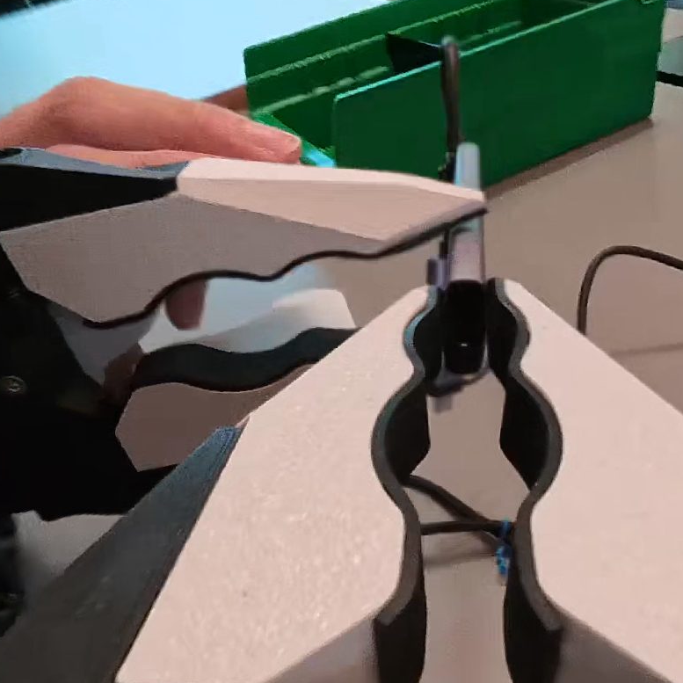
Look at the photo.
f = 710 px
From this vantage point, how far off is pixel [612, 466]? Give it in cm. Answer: 8.3
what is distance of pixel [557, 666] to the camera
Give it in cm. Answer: 6.8
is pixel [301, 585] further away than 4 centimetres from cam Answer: Yep.
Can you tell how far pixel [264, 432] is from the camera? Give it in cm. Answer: 9.6
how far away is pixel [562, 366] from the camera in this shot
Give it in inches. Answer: 4.0
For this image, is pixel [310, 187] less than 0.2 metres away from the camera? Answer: Yep.
